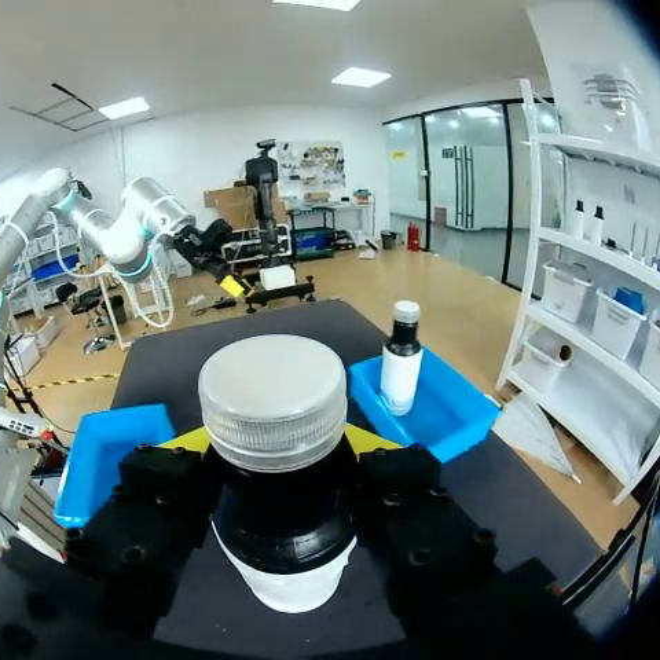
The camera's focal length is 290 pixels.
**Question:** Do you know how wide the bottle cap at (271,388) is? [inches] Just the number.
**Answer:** 1.7

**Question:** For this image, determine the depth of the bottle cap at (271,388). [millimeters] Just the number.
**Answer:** 79

